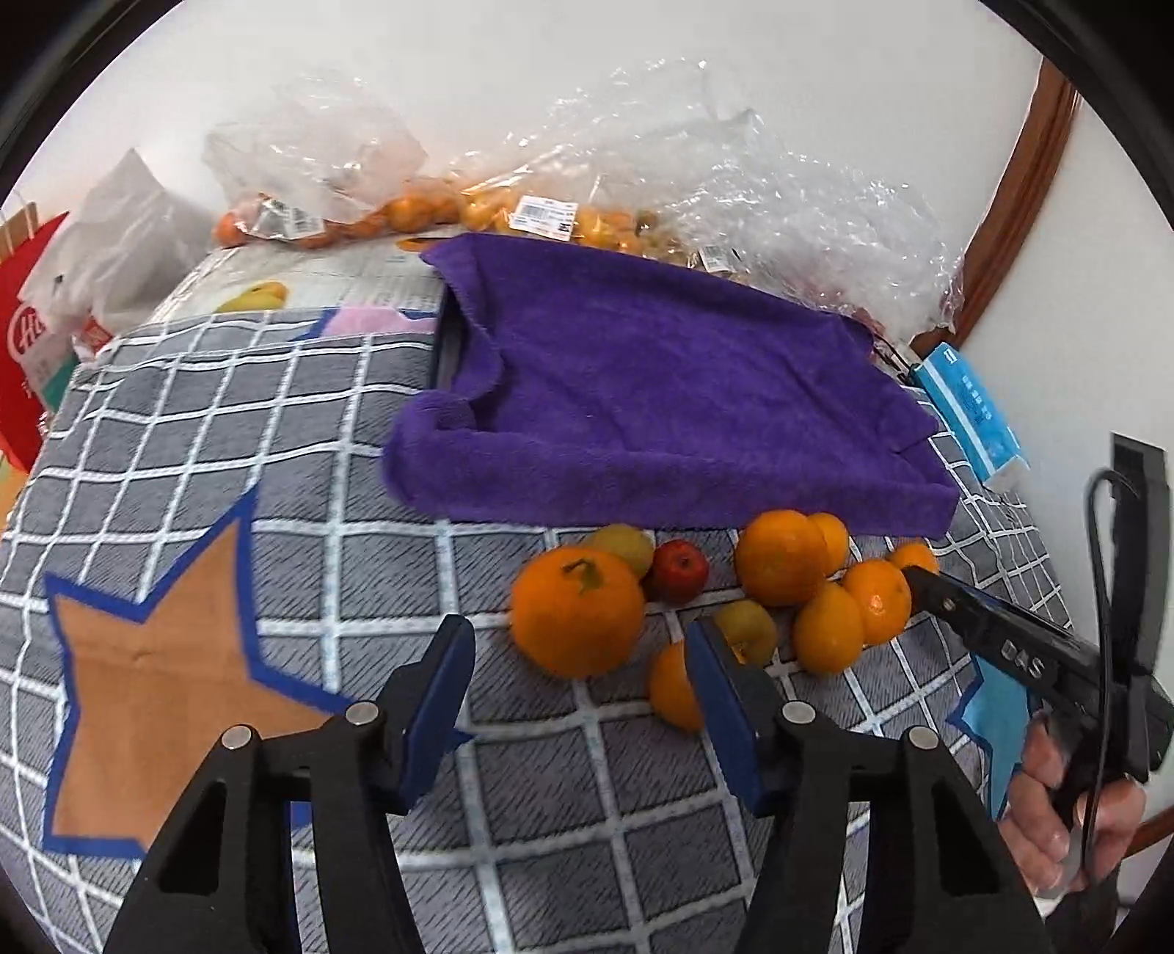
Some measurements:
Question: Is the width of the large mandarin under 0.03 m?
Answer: no

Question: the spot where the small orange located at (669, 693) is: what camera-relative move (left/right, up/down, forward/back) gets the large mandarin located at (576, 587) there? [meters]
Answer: 0.03 m to the right, 0.03 m down and 0.00 m forward

